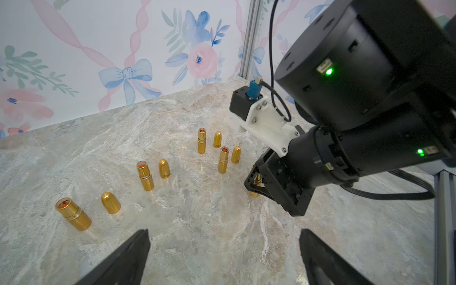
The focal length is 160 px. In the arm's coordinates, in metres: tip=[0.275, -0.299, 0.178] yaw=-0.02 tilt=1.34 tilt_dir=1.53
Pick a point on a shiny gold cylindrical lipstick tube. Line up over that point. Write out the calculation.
Shiny gold cylindrical lipstick tube: at (224, 150)
Spot straight below the gripper: below the image
Error right in the image ≈ 0.010 m
Error up in the image ≈ 0.195 m
Image right, in the arm's axes = (cos(yaw), sin(yaw)) = (cos(-0.02), sin(-0.02)) = (1.000, -0.020)
Image up, in the arm's axes = (-sin(yaw), cos(yaw)) = (0.020, 1.000)
Move = error right * image right + error up * image up = 0.010 * (1.000, -0.020) + 0.195 * (0.020, 1.000) = (0.014, 0.195) m
Target = tip + move = (0.275, -0.299) + (0.014, 0.195) = (0.289, -0.104) m
Length of the move = sqrt(0.014^2 + 0.195^2) = 0.196 m
Already lined up (within 0.02 m)? 0.196 >= 0.02, so no
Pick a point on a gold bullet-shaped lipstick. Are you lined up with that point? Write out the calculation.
Gold bullet-shaped lipstick: at (72, 212)
Spot straight below the gripper: below the image
Error right in the image ≈ -0.194 m
Error up in the image ≈ 0.069 m
Image right, in the arm's axes = (cos(yaw), sin(yaw)) = (cos(-0.02), sin(-0.02)) = (1.000, -0.020)
Image up, in the arm's axes = (-sin(yaw), cos(yaw)) = (0.020, 1.000)
Move = error right * image right + error up * image up = -0.194 * (1.000, -0.020) + 0.069 * (0.020, 1.000) = (-0.193, 0.073) m
Target = tip + move = (0.275, -0.299) + (-0.193, 0.073) = (0.082, -0.226) m
Length of the move = sqrt((-0.193)^2 + 0.073^2) = 0.206 m
Lined up (within 0.02 m)? 0.206 >= 0.02, so no
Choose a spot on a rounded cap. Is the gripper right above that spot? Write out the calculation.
Rounded cap: at (163, 166)
Spot straight below the gripper: below the image
Error right in the image ≈ -0.103 m
Error up in the image ≈ 0.168 m
Image right, in the arm's axes = (cos(yaw), sin(yaw)) = (cos(-0.02), sin(-0.02)) = (1.000, -0.020)
Image up, in the arm's axes = (-sin(yaw), cos(yaw)) = (0.020, 1.000)
Move = error right * image right + error up * image up = -0.103 * (1.000, -0.020) + 0.168 * (0.020, 1.000) = (-0.100, 0.170) m
Target = tip + move = (0.275, -0.299) + (-0.100, 0.170) = (0.175, -0.129) m
Length of the move = sqrt((-0.100)^2 + 0.170^2) = 0.197 m
Lined up (within 0.02 m)? 0.197 >= 0.02, so no
